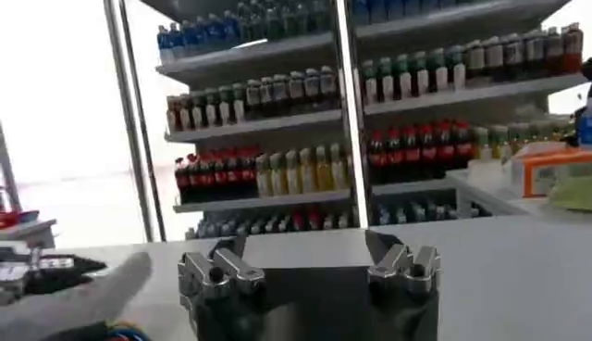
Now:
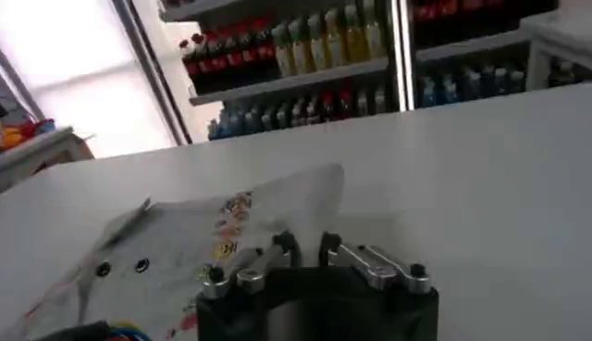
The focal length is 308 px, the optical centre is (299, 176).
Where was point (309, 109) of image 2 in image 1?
[281, 226]
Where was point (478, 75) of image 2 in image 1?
[423, 210]
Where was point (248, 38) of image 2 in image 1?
[235, 162]
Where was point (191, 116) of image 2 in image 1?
[171, 222]
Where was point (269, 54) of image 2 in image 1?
[251, 176]
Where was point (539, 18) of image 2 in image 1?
[457, 172]
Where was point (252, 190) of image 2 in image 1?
hidden
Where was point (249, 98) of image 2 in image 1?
[228, 212]
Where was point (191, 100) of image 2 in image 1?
[175, 208]
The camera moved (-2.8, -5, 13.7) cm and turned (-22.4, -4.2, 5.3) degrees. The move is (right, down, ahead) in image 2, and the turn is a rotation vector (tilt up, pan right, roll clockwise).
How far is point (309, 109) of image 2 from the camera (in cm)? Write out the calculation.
Match in image 1: (281, 226)
Lens distortion: small
Without the rotation = (281, 226) rotated by (22.4, 4.2, -5.3) degrees = (303, 104)
Disparity in x = 303 - 309 = -6 px, too small to triangulate
Depth by eye ≈ 132.3 cm
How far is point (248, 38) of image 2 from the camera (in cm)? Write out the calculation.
Match in image 1: (235, 162)
Lens distortion: small
Without the rotation = (235, 162) rotated by (22.4, 4.2, -5.3) degrees = (246, 39)
Disparity in x = 246 - 248 = -2 px, too small to triangulate
Depth by eye ≈ 124.1 cm
